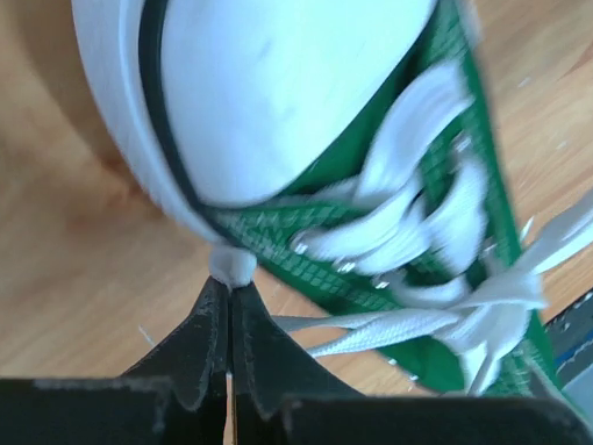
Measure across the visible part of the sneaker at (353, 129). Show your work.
Actual size ≈ 8.8 cm
Opposite edges: (215, 276), (466, 11)
Size in the image = √((466 - 215)² + (276 - 11)²) = 365 px
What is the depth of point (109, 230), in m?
0.14
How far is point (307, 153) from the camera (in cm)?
10.3
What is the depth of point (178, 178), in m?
0.10
